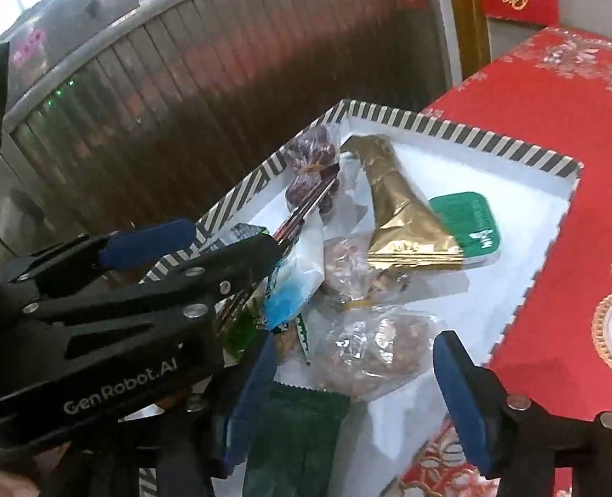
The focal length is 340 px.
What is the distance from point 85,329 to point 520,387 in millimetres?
187

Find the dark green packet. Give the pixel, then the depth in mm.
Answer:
(295, 464), 145 mm

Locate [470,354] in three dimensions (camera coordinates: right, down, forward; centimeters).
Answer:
(8.6, 5.7, 15.7)

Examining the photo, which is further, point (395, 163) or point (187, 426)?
point (395, 163)

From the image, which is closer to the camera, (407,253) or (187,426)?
(187,426)

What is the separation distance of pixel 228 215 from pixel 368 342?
16.8cm

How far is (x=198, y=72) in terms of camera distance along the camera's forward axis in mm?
367

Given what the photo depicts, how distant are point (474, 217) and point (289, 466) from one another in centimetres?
17.8

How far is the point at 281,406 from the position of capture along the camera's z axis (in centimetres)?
16.0

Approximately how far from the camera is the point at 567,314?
0.485ft

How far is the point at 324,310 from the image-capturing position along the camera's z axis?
20.0 cm

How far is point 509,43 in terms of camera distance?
1.720ft

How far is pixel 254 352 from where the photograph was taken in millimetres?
105

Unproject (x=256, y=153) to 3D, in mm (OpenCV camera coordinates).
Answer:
(-74, -137, 476)

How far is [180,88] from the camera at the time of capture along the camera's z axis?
14.34 inches

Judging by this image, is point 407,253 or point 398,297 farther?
point 398,297

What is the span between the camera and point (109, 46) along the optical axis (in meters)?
0.284

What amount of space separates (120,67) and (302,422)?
1.294ft

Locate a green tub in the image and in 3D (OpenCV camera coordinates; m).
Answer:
(470,223), at (0.100, -0.015, 0.188)
